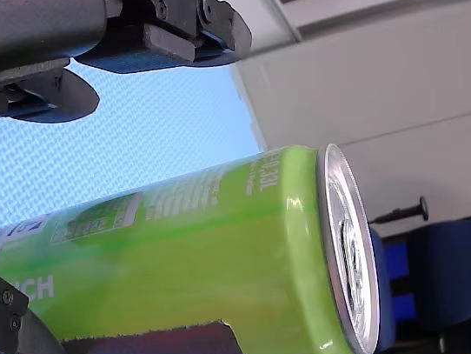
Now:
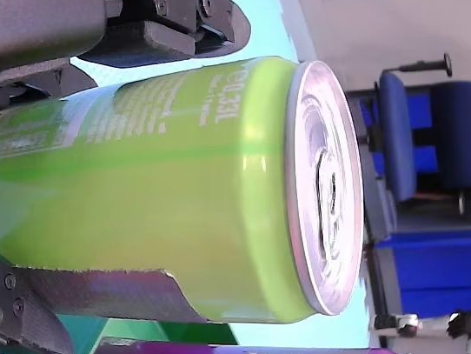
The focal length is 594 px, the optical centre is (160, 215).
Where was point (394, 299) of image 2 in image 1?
out of view
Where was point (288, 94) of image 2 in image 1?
[317, 164]
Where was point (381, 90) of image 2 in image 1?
hidden
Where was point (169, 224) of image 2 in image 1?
[226, 279]
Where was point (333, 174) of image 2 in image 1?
[352, 241]
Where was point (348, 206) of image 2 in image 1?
[363, 273]
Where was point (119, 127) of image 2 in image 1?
[175, 205]
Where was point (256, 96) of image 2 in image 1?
[291, 169]
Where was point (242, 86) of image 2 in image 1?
[277, 162]
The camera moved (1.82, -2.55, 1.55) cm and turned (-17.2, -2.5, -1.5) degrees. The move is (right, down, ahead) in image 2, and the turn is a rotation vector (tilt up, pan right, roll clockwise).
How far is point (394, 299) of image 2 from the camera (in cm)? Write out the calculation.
Same point in image 1: out of view, so can't triangulate
Depth ≈ 308.1 cm
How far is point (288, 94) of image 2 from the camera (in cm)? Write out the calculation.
Same point in image 1: (317, 164)
Lens distortion: too large to triangulate
Depth ≈ 10.4 cm
